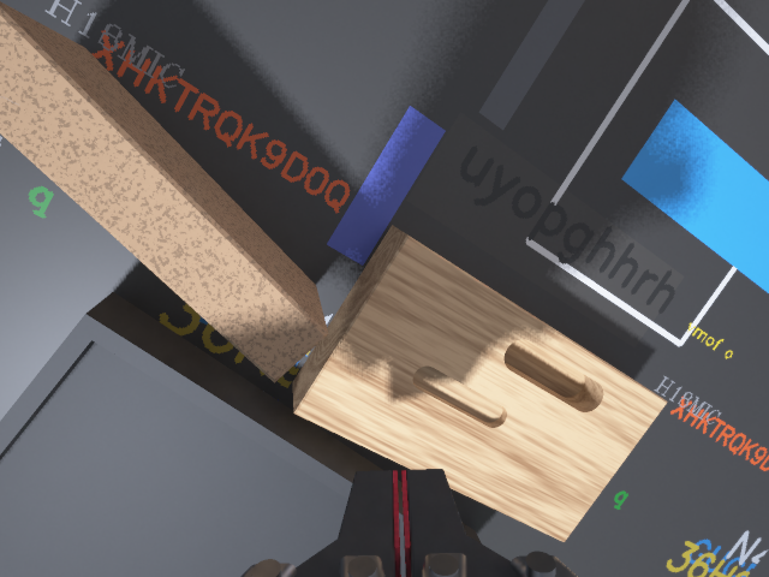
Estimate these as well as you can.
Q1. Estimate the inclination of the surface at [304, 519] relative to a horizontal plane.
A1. ~0°

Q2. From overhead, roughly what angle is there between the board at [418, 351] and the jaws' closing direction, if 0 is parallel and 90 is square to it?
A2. ~35°

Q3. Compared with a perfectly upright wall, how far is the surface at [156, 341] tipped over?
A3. ~0°

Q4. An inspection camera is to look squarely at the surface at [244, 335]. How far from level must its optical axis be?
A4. ~90°

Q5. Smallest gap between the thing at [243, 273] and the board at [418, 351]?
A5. ~1 centimeter

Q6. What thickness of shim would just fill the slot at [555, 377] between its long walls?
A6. ~1 centimeter

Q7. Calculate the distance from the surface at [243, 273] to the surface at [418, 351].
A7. ~6 centimeters

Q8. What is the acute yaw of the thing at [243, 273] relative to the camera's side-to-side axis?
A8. ~49°

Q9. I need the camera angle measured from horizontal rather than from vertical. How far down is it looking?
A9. ~72°

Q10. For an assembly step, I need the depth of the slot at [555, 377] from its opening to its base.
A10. ~1 centimeter

